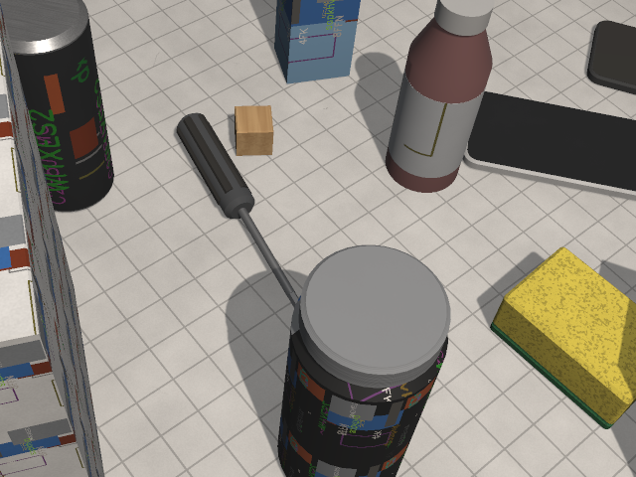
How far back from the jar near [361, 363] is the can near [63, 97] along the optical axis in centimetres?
13.1
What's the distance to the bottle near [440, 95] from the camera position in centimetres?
49.7
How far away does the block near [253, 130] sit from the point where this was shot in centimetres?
55.4
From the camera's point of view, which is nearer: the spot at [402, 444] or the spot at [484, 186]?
spot at [402, 444]
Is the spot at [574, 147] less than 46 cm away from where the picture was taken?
no
